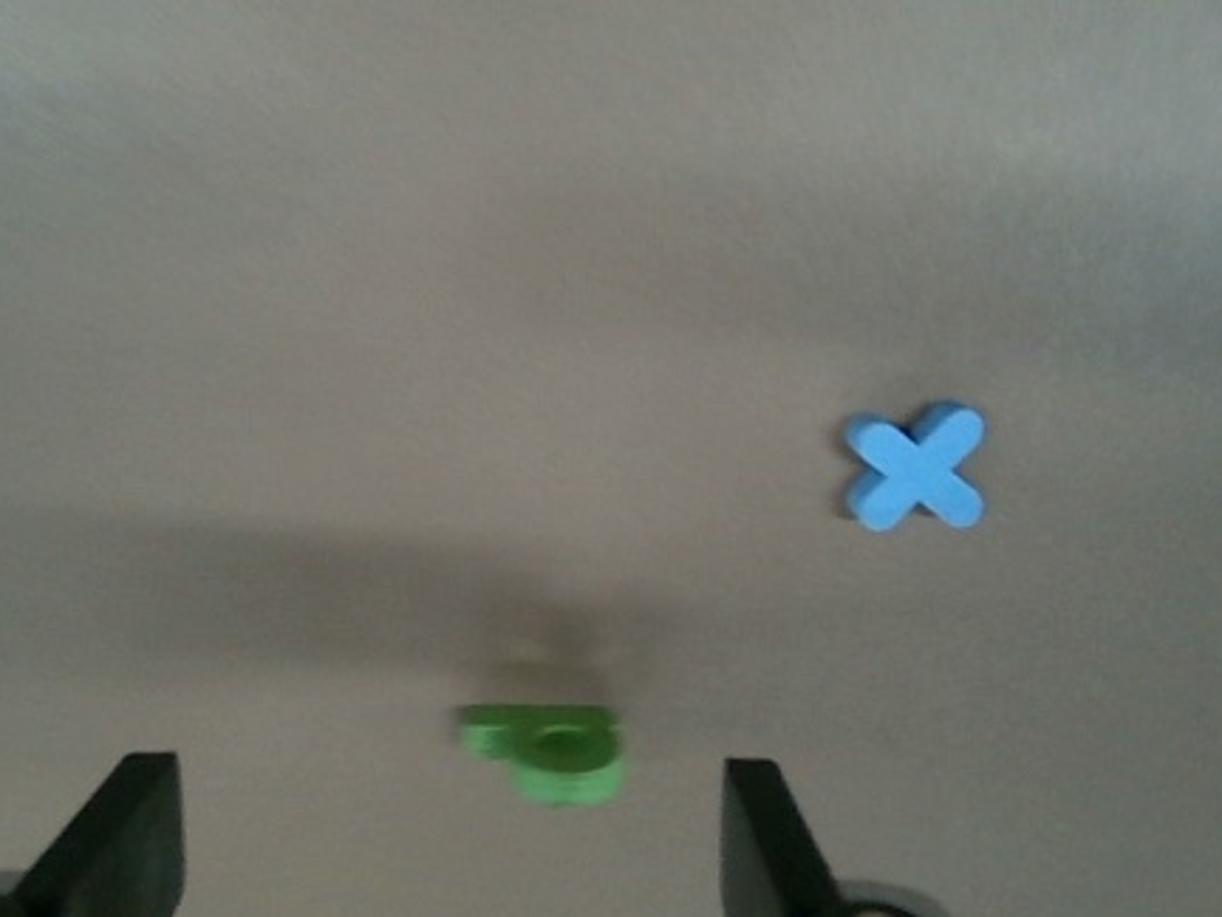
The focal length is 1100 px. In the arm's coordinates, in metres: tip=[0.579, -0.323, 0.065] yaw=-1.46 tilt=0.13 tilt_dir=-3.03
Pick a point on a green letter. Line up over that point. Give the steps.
Green letter: at (547, 748)
Spot straight below the gripper: (469, 643)
Gap right in the image ≈ 0.016 m
Gap up in the image ≈ -0.018 m
Image right, in the arm's axes = (cos(yaw), sin(yaw)) = (cos(-1.46), sin(-1.46)) = (0.111, -0.994)
Image up, in the arm's axes = (-sin(yaw), cos(yaw)) = (0.994, 0.111)
Move = gap right × image right + gap up × image up = 0.016 × (0.111, -0.994) + (-0.018) × (0.994, 0.111) = (-0.016, -0.018) m
New position = tip + move = (0.579, -0.323) + (-0.016, -0.018) = (0.563, -0.341) m
Distance to move = √((-0.016)² + (-0.018)²) = 0.024 m
Lined up before moving (within 0.02 m)? 0.024 ≥ 0.02, so no
